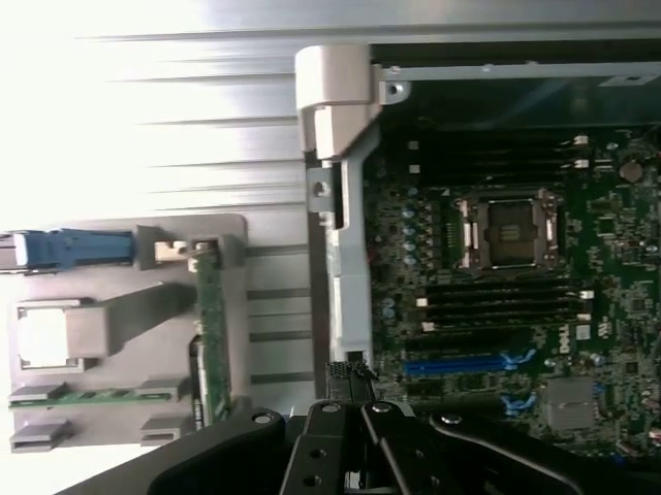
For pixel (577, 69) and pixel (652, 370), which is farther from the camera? Pixel (652, 370).
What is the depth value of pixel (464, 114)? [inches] 12.3 inches.
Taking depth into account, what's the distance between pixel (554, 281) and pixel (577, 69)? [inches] 8.2 inches.
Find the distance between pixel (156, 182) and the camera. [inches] 14.7 inches.
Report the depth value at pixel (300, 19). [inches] 14.6 inches.
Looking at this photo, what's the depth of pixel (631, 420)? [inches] 14.8 inches.
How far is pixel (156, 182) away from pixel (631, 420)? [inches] 19.5 inches.
